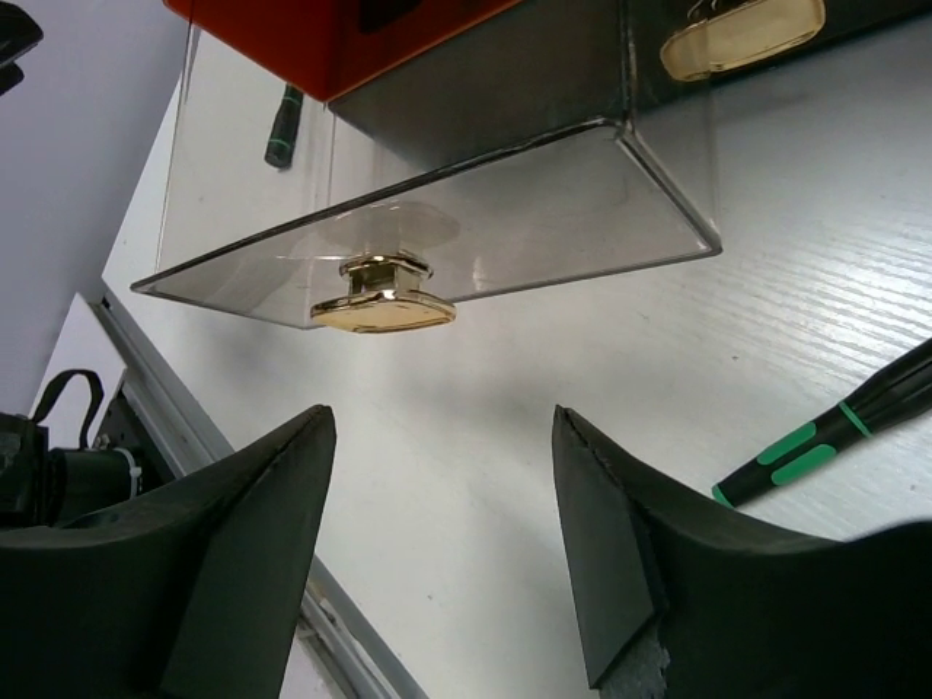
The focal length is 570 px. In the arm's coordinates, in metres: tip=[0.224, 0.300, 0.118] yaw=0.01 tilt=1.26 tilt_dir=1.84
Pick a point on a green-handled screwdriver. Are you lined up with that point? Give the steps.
Green-handled screwdriver: pixel (894, 396)
Going straight down, the gripper lands at: (609, 458)
Error right in the image ≈ 0.096 m
Error up in the image ≈ 0.011 m
Image right, in the arm's axes = (cos(yaw), sin(yaw)) = (cos(0.01), sin(0.01)) = (1.000, 0.010)
Image up, in the arm's axes = (-sin(yaw), cos(yaw)) = (-0.010, 1.000)
Move = error right * image right + error up * image up = 0.096 * (1.000, 0.010) + 0.011 * (-0.010, 1.000) = (0.096, 0.012) m
New position = tip + move = (0.224, 0.300) + (0.096, 0.012) = (0.320, 0.312) m
Length of the move = sqrt(0.096^2 + 0.012^2) = 0.097 m
Lined up (within 0.02 m)? 0.097 >= 0.02, so no
